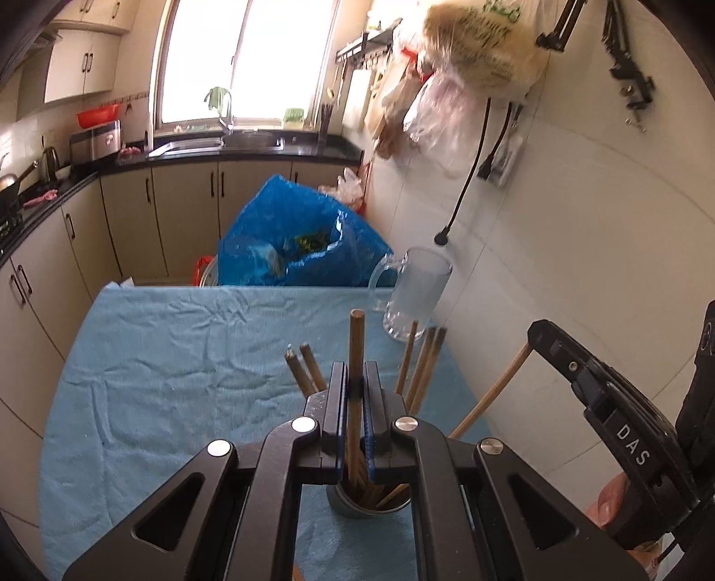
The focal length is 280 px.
Tell me the distance from the viewpoint to pixel (341, 295). Answer in inches. Just the number.
21.4
how far is it pixel (372, 189) to pixel (374, 166)
Answer in inches. Just the number.
4.1
How far back from the lens is pixel (235, 290) in inches? Just the number.
19.3
For this photo, is pixel (372, 189) or pixel (157, 418) closer to the camera?
pixel (157, 418)
Find the distance between pixel (263, 182) and the camera. Answer in inches. Just the number.
47.8
Camera-to-pixel (374, 166) range in inches? Just the number.
43.1
Is distance camera to pixel (243, 139) smaller than 70 inches? Write 1 for yes and 0 for no.
1
